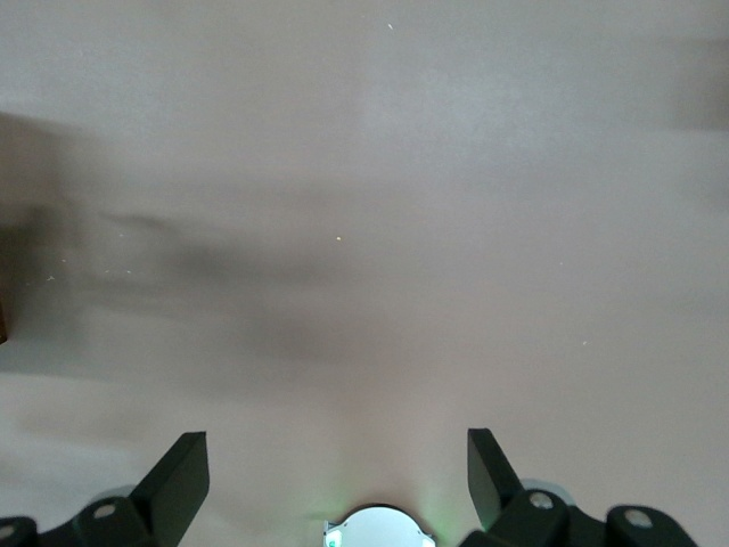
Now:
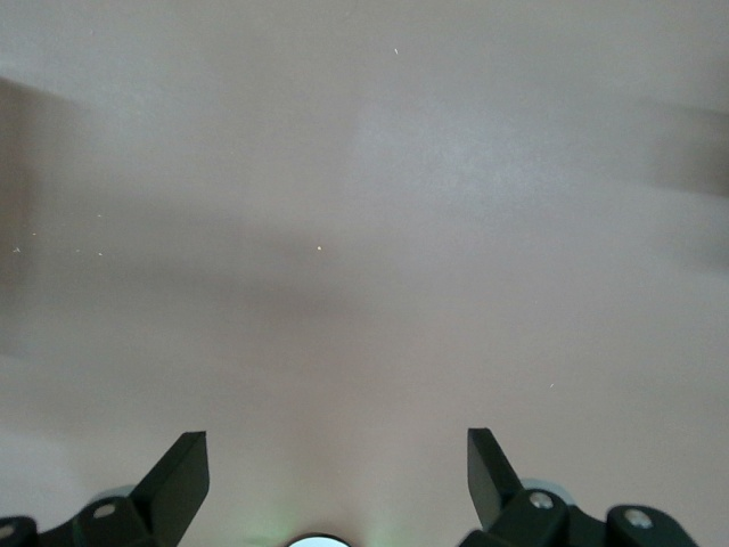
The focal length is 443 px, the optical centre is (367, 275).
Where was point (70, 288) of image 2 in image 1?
[106, 307]
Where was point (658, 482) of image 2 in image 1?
[699, 422]
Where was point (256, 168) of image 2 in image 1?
[265, 167]
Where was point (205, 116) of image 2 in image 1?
[207, 122]
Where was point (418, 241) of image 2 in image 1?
[436, 218]
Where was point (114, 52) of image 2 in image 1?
[107, 71]
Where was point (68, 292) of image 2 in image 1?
[106, 311]
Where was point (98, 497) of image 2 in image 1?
on the gripper
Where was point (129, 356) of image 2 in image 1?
[172, 363]
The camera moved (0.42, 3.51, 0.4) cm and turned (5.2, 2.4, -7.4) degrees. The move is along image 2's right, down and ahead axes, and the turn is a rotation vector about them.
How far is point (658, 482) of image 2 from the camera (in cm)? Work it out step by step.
In image 1: (699, 422)
Lens distortion: small
Without the rotation = (699, 422) rotated by (-5.2, -2.4, 7.4) degrees = (659, 504)
Shift in y = 504 - 482 = 22 px
Pixels from centre = 504 - 275 = 229 px
Depth = (focal length * move down - pixels from centre * move ahead) / shift = (443 * 3.51 - 229 * 0.4) / 22 = (1554.93 - 91.6) / 22 = 1463.33 / 22 = 66.5 cm
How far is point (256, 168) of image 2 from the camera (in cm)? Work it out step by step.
In image 1: (265, 167)
Lens distortion: small
Without the rotation = (265, 167) rotated by (-5.2, -2.4, 7.4) degrees = (260, 195)
Shift in y = 195 - 168 = 27 px
Pixels from centre = 195 - 275 = -80 px
Depth = (focal length * move down - pixels from centre * move ahead) / shift = (443 * 3.51 - (-80) * 0.4) / 27 = (1554.93 - (-32)) / 27 = 1586.93 / 27 = 58.8 cm
